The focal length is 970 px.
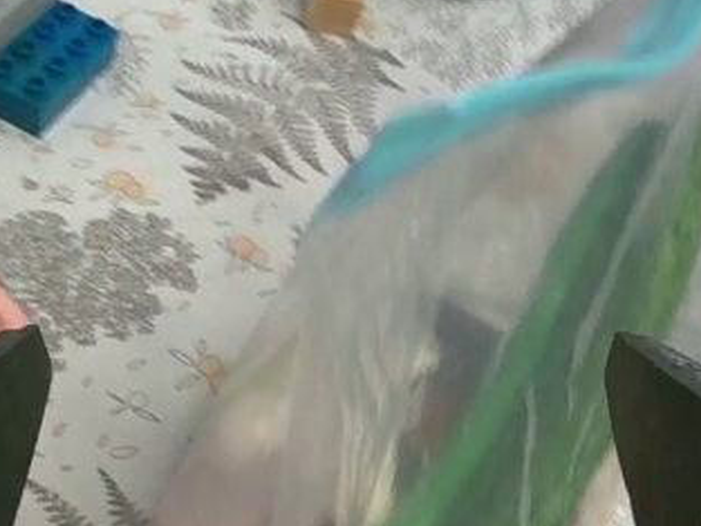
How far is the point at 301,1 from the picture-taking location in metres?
0.52

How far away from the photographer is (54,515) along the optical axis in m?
0.32

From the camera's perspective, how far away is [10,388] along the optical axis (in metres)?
0.13

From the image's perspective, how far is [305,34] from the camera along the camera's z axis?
1.651 ft

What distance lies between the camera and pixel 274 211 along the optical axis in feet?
1.40

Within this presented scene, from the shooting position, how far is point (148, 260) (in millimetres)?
390

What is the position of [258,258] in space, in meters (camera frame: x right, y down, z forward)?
(-0.039, -0.002, 0.406)

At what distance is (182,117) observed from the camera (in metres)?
0.44

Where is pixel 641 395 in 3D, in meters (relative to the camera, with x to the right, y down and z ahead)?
(0.041, 0.018, 0.136)

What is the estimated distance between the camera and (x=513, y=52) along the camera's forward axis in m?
0.55

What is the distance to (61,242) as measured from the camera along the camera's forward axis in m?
0.38
